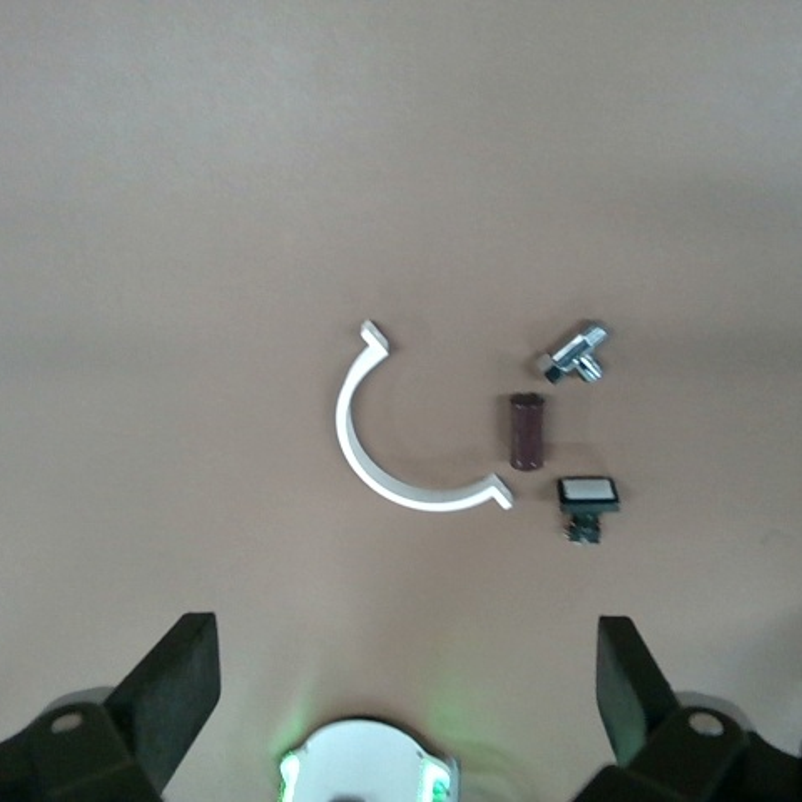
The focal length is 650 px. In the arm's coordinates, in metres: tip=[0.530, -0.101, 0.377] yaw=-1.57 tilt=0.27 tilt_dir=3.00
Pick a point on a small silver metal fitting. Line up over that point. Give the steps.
Small silver metal fitting: pixel (573, 358)
Going straight down, the gripper lands at: (453, 318)
Offset right in the picture ≈ 0.097 m
Offset up in the picture ≈ -0.030 m
Picture right, in the arm's axes = (cos(yaw), sin(yaw)) = (cos(-1.57), sin(-1.57)) = (0.001, -1.000)
Picture up, in the arm's axes = (-sin(yaw), cos(yaw)) = (1.000, 0.001)
Move = offset right × picture right + offset up × picture up = 0.097 × (0.001, -1.000) + (-0.030) × (1.000, 0.001) = (-0.030, -0.097) m
Target = tip + move = (0.530, -0.101) + (-0.030, -0.097) = (0.500, -0.198) m
Distance to move = √((-0.030)² + (-0.097)²) = 0.102 m
Lined up before moving (within 0.02 m)? 0.102 ≥ 0.02, so no
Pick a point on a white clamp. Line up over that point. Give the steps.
White clamp: pixel (421, 500)
Going straight down, the gripper lands at: (453, 318)
Offset right in the picture ≈ -0.029 m
Offset up in the picture ≈ -0.162 m
Picture right, in the arm's axes = (cos(yaw), sin(yaw)) = (cos(-1.57), sin(-1.57)) = (0.001, -1.000)
Picture up, in the arm's axes = (-sin(yaw), cos(yaw)) = (1.000, 0.001)
Move = offset right × picture right + offset up × picture up = -0.029 × (0.001, -1.000) + (-0.162) × (1.000, 0.001) = (-0.162, 0.029) m
Target = tip + move = (0.530, -0.101) + (-0.162, 0.029) = (0.368, -0.072) m
Distance to move = √((-0.162)² + 0.029²) = 0.165 m
Lined up before moving (within 0.02 m)? 0.165 ≥ 0.02, so no
